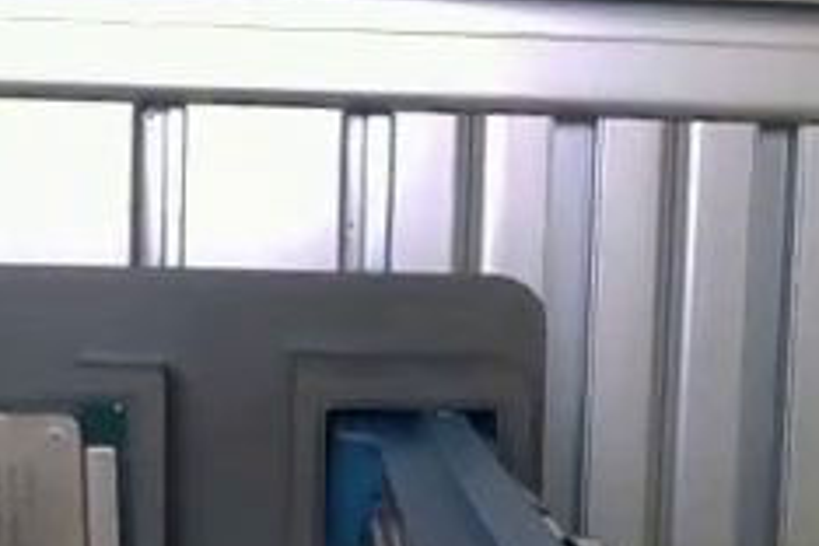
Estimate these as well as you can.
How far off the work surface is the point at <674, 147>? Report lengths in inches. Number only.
0.0
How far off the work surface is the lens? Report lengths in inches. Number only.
10.6
